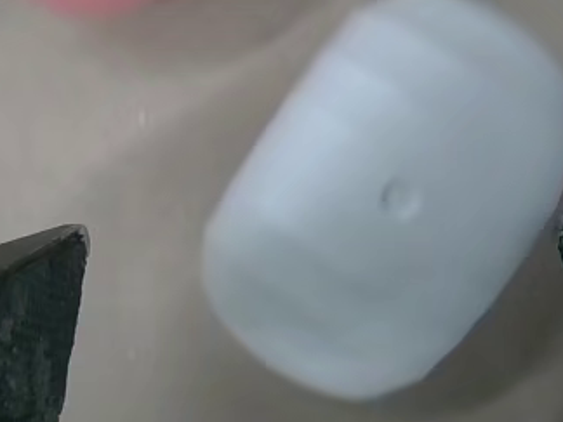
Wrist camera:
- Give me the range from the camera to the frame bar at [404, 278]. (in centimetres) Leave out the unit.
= Can't see any frame bar.
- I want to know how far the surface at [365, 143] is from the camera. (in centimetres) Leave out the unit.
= 9.1
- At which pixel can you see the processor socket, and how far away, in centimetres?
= No processor socket in this image.
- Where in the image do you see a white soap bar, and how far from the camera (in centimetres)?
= [397, 216], 9.0cm
